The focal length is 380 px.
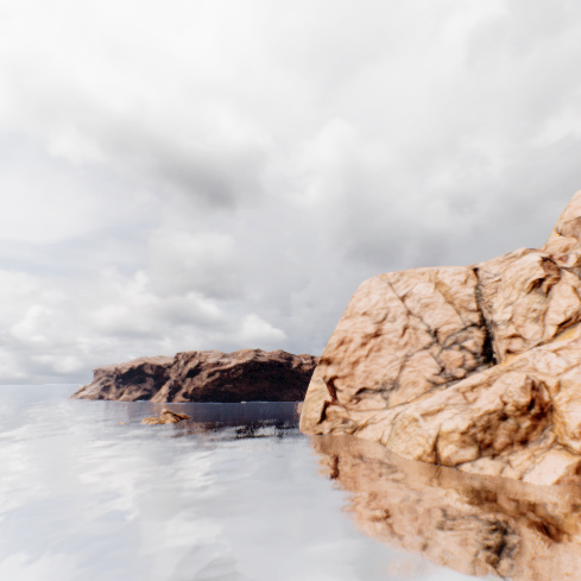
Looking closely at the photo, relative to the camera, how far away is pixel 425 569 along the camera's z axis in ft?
52.8

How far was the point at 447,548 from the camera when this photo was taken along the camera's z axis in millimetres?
18016

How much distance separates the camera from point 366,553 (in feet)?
58.3

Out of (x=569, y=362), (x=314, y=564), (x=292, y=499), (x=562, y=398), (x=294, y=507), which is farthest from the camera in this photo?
(x=569, y=362)

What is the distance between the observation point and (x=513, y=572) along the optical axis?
15.8 metres

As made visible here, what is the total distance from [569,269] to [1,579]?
57095 millimetres

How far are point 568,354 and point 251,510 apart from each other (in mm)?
32604

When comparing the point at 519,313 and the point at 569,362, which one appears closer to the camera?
the point at 569,362

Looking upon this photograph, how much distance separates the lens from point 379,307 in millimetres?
69706

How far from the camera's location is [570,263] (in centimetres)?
4634

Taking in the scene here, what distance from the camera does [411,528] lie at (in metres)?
20.5

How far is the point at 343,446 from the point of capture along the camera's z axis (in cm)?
4355

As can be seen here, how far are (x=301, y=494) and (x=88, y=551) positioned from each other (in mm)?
13600

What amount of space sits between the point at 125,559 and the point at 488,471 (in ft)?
92.3

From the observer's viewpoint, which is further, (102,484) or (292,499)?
(102,484)

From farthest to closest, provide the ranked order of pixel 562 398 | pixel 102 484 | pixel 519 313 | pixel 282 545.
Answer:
pixel 519 313 → pixel 562 398 → pixel 102 484 → pixel 282 545

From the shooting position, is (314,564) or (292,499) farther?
(292,499)

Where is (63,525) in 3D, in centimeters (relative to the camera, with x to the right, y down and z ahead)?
(-1326, 1387, 2172)

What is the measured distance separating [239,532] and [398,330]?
50.3 metres

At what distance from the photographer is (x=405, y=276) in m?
72.4

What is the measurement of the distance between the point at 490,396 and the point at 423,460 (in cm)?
884

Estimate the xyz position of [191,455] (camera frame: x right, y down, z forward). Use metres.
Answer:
(-10.48, 17.81, 39.85)

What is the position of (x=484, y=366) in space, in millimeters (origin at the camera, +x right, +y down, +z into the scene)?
(28361, 11354, 54772)
